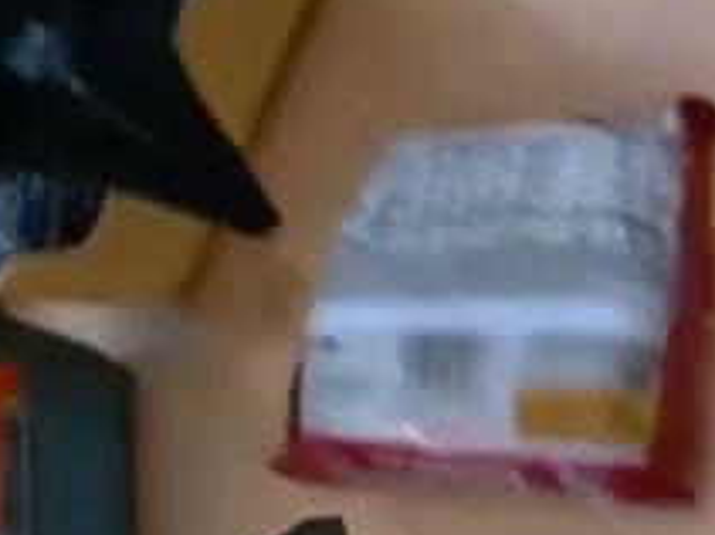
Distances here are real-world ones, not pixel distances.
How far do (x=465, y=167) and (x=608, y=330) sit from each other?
0.230 ft

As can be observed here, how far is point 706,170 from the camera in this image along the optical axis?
28.2 cm

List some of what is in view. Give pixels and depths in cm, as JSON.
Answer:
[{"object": "packet", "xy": [520, 306], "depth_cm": 28.2}]

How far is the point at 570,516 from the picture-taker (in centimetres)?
29.7

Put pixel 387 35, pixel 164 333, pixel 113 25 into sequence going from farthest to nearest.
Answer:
pixel 164 333
pixel 387 35
pixel 113 25

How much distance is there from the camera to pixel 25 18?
0.27 metres

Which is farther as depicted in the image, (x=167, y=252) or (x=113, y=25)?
(x=167, y=252)

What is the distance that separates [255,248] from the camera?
0.43 meters

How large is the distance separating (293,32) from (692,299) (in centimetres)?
21.9

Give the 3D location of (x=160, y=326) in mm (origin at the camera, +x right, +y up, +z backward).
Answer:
(-78, -26, -472)

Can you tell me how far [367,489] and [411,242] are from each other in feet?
0.30

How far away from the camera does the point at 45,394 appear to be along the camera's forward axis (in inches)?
17.01

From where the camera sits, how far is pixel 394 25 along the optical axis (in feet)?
1.31

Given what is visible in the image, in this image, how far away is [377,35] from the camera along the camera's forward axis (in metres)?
0.41

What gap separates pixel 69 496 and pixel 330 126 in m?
0.17

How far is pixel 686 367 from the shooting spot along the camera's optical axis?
0.27 meters

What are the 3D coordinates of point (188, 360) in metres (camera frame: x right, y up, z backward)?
(-0.065, -0.038, -0.453)

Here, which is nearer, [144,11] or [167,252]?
[144,11]
